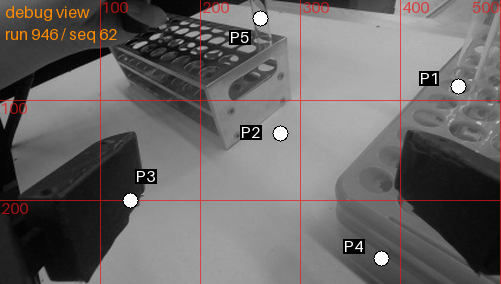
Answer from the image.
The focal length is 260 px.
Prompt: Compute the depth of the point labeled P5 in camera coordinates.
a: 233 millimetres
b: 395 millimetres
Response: a

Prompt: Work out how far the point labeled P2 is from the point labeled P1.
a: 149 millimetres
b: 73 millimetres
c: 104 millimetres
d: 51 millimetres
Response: a

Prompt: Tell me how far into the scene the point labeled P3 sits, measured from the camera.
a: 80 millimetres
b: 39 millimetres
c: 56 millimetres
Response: a

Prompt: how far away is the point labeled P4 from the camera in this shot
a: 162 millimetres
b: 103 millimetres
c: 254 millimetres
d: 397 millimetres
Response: a

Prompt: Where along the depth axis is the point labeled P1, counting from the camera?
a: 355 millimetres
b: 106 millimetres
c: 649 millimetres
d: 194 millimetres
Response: d

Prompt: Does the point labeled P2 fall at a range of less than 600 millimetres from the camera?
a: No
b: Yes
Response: b

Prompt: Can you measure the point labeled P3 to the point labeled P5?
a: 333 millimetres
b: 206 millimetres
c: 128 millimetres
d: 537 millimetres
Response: b

